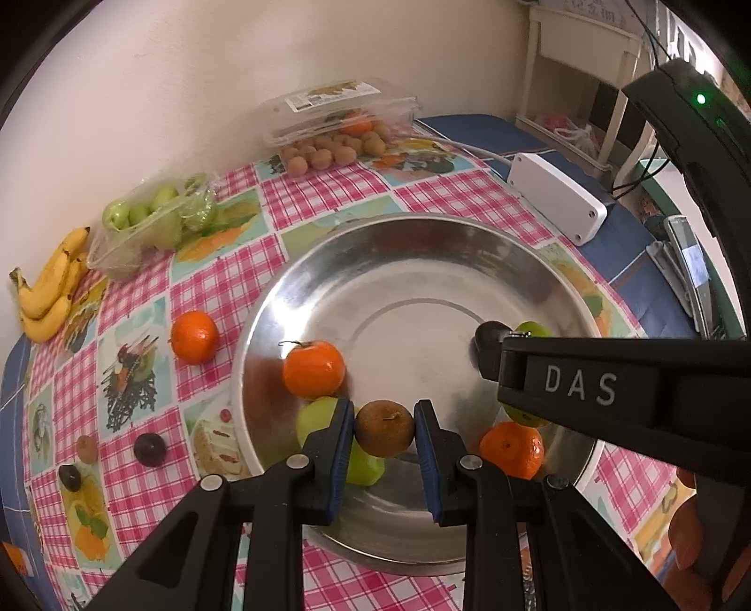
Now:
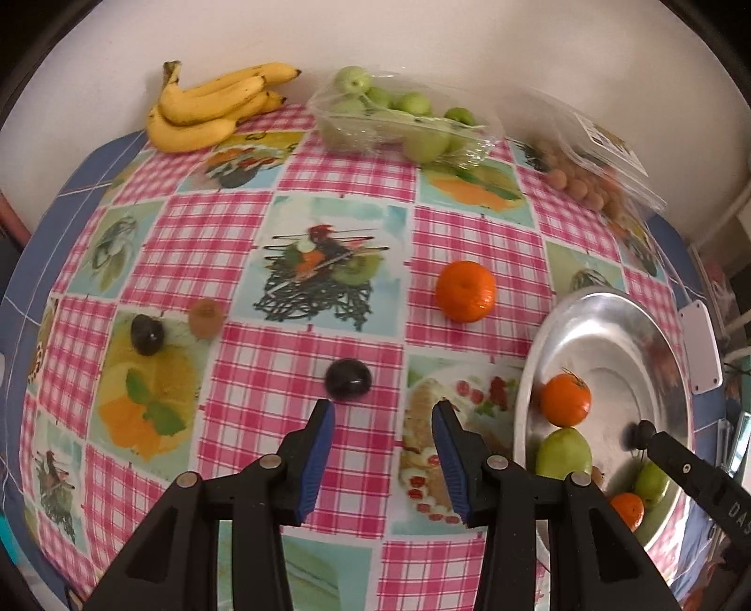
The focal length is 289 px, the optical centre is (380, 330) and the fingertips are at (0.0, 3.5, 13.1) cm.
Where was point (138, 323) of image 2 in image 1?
[61, 472]
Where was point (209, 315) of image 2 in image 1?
[84, 445]
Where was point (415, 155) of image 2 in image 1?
[165, 245]
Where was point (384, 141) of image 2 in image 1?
[138, 253]
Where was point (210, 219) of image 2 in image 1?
[74, 380]
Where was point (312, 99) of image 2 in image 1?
[89, 254]
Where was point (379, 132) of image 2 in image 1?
[132, 249]
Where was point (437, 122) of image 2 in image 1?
[161, 210]
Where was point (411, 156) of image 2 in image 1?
[165, 248]
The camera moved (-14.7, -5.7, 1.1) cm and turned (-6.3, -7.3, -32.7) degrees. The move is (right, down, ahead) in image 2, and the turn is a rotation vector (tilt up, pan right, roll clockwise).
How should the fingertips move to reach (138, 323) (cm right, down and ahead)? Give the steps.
Same point in image 1: (61, 472)
Lens distortion: too large to triangulate
Depth ≈ 14.9 cm
Right of the camera ≈ -16.9 cm
Down from the camera ≈ -0.5 cm
Offset = (right, down, depth) - fingertips = (-16.9, -0.5, 14.9) - (0.0, 3.5, 13.1) = (-16.9, -4.0, 1.8) cm
Would closing now pinch that exact spot? no
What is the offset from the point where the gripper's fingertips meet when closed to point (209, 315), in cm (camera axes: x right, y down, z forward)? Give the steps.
Same point in image 1: (84, 445)
Lens distortion: too large to triangulate
Depth ≈ 15.9 cm
Right of the camera ≈ -10.8 cm
Down from the camera ≈ -1.0 cm
Offset = (right, down, depth) - fingertips = (-10.8, -1.0, 15.9) - (0.0, 3.5, 13.1) = (-10.8, -4.5, 2.8) cm
Would closing now pinch that exact spot? no
